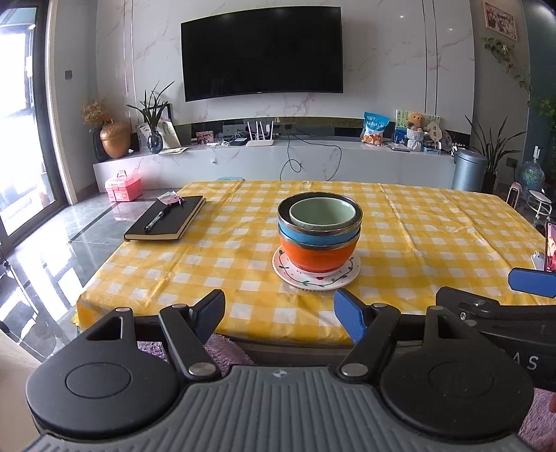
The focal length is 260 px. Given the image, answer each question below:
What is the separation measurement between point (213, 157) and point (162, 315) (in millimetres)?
1774

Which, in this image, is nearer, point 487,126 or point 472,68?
point 472,68

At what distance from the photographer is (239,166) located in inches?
68.09

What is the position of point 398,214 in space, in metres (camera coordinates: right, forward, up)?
(0.282, 0.566, 0.043)

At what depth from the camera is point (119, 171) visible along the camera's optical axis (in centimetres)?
184.7

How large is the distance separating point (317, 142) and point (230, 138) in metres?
0.652

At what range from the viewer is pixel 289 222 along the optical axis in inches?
12.98

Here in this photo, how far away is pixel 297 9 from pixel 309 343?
73.61 inches

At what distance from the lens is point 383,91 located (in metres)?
1.548

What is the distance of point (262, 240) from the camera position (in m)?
0.491

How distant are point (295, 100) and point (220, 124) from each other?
0.597 m

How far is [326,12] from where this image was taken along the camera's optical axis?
48.37 inches

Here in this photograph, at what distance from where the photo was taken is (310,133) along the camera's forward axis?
180.6 cm

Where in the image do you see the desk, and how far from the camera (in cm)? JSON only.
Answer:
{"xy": [434, 223], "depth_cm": 52.6}

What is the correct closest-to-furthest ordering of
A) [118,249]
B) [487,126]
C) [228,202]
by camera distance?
[118,249], [228,202], [487,126]

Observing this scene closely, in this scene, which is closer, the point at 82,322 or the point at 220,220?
the point at 82,322

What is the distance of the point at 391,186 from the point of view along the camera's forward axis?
0.729 m

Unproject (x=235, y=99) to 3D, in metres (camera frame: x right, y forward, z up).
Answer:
(-0.321, 1.717, 0.976)
